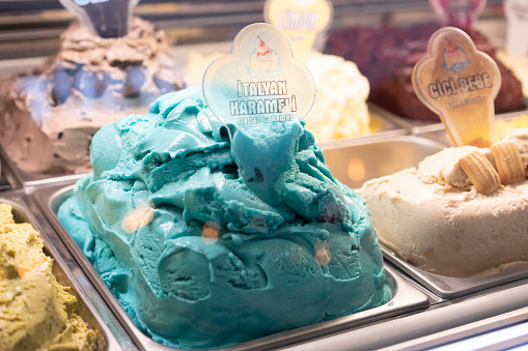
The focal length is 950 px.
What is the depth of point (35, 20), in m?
1.056
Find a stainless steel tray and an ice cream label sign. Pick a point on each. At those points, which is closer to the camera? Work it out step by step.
Stainless steel tray: at (376, 156), depth ≈ 102.6 cm
Ice cream label sign: at (459, 86), depth ≈ 86.7 cm
Comparison: 86.7 < 102.6
Closer: ice cream label sign
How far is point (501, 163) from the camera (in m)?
0.821
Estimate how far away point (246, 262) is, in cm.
69.3
